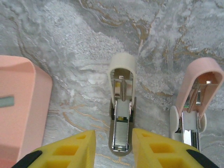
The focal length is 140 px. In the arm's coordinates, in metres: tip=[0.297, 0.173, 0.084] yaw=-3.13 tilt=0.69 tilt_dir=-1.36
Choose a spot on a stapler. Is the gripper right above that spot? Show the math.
Stapler: at (121, 105)
Spot straight below the gripper: (121, 129)
Offset right in the picture ≈ 0.000 m
Offset up in the picture ≈ 0.024 m
Picture right, in the arm's axes = (cos(yaw), sin(yaw)) = (cos(-3.13), sin(-3.13)) = (-1.000, -0.012)
Picture up, in the arm's axes = (-sin(yaw), cos(yaw)) = (0.012, -1.000)
Move = offset right × picture right + offset up × picture up = 0.000 × (-1.000, -0.012) + 0.024 × (0.012, -1.000) = (0.000, -0.024) m
Target = tip + move = (0.297, 0.173) + (0.000, -0.024) = (0.297, 0.149) m
Distance to move = √(0.000² + (-0.024)²) = 0.024 m
Lined up (within 0.02 m)? 0.024 ≥ 0.02, so no
